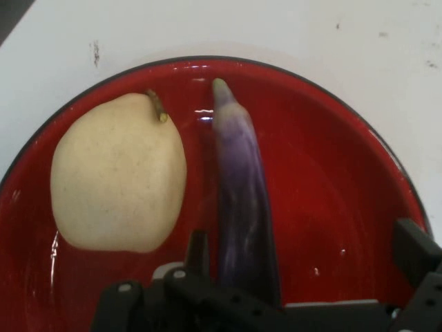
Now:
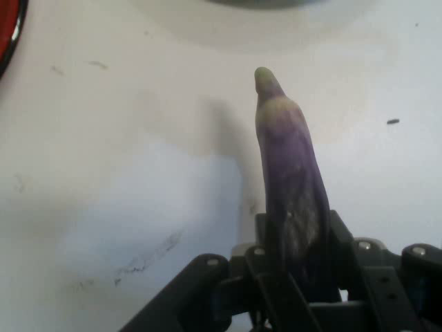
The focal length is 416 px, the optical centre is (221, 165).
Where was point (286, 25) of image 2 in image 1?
out of view
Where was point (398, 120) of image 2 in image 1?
out of view
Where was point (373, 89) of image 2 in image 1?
out of view
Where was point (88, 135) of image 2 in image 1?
out of view
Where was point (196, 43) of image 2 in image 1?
out of view
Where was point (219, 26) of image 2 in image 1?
out of view
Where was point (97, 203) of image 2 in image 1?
out of view
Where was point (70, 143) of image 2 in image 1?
out of view
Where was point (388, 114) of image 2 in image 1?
out of view
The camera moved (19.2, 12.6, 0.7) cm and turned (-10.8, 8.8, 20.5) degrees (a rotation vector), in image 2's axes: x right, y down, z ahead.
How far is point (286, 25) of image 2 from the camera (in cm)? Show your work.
Match in image 1: out of view, so can't triangulate
Estimated depth ≈ 27.1 cm
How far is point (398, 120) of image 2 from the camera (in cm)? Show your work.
Match in image 1: out of view, so can't triangulate
Estimated depth ≈ 27.5 cm
